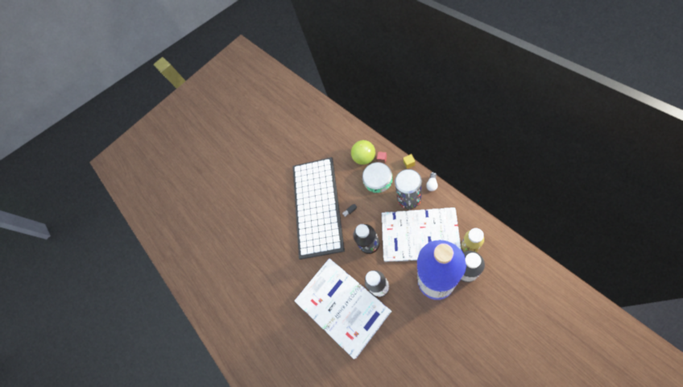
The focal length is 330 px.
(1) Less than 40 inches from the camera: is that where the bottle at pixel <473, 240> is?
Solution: yep
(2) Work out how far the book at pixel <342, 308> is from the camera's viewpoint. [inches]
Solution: around 32.4 inches
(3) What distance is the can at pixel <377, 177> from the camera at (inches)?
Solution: around 36.9 inches
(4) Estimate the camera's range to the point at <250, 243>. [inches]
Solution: around 38.6 inches
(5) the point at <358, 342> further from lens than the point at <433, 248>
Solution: yep
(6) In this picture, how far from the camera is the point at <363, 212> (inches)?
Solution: around 37.1 inches
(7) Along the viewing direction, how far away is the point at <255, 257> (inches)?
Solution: around 37.7 inches
